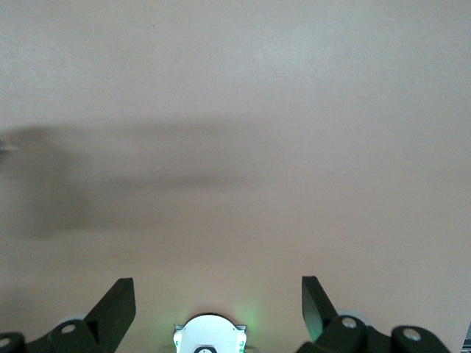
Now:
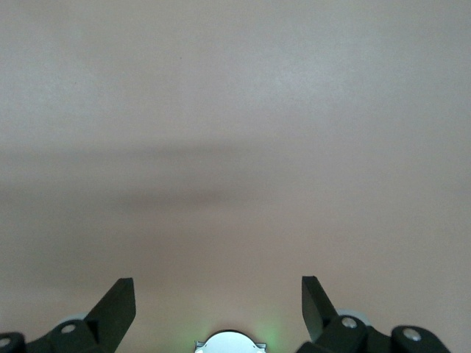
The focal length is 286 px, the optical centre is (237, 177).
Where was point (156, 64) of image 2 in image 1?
[125, 31]
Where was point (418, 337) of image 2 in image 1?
on the gripper
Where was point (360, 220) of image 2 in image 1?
[342, 202]
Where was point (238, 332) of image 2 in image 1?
[218, 315]
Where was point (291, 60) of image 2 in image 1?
[274, 31]
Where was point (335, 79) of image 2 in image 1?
[321, 54]
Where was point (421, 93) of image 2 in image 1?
[410, 70]
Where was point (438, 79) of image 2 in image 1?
[429, 56]
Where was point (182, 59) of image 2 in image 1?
[154, 27]
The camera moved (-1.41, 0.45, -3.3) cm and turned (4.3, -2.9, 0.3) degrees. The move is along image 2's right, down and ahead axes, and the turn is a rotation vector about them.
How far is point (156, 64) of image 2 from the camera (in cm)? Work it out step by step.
Same point in image 1: (125, 31)
Lens distortion: small
Without the rotation = (125, 31) rotated by (-4.3, 2.9, -0.3) degrees = (144, 60)
Parallax in x = 144 - 156 = -12 px
Pixels from centre = 144 - 237 = -93 px
Depth = (focal length × move right - pixels from centre × move ahead) / parallax = (286 × (-1.41) - (-93) × (-3.3)) / (-12) = (-403.26 - 306.9) / (-12) = -710.16 / (-12) = 59.2 cm
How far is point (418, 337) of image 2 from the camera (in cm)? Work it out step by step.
Same point in image 1: it moves with the camera, so can't triangulate
Depth by eye ≈ 9.2 cm
